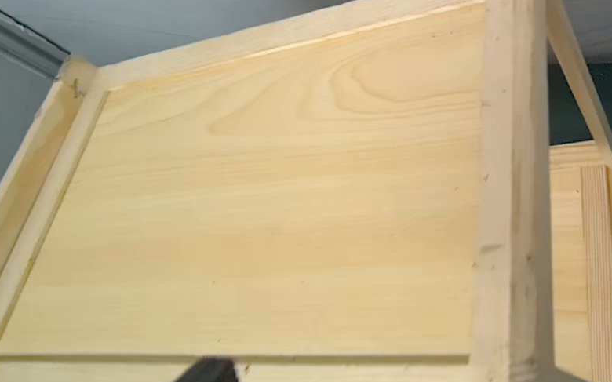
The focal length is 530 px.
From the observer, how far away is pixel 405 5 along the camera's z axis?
24.6cm

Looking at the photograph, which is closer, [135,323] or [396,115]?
[396,115]

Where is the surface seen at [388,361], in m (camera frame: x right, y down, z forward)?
(0.030, 0.053, 0.191)

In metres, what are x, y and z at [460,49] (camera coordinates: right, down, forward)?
(0.067, -0.057, 0.218)

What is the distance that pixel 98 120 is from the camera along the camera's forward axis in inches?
14.15

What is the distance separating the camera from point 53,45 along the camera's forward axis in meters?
0.803

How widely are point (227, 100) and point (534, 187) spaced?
0.176 metres

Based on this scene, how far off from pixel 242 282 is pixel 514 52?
144mm

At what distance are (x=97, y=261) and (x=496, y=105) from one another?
0.207m

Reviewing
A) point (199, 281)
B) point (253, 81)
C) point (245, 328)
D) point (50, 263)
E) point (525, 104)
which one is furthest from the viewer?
point (50, 263)

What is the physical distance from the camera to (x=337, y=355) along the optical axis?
0.205 metres

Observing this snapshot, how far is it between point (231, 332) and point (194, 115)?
0.119 m

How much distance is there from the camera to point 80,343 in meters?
0.287

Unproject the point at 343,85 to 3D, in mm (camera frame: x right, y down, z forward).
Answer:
(18, -47, 253)

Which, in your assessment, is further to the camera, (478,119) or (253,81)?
(253,81)

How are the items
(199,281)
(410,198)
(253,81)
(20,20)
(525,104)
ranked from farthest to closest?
(20,20)
(253,81)
(199,281)
(410,198)
(525,104)

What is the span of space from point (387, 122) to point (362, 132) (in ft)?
0.041

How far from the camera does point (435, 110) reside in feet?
0.708

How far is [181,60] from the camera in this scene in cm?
33.6

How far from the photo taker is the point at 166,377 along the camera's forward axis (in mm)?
249

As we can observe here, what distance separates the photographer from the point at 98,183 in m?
0.331

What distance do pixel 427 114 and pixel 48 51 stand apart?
0.716 m

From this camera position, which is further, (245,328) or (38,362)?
(38,362)
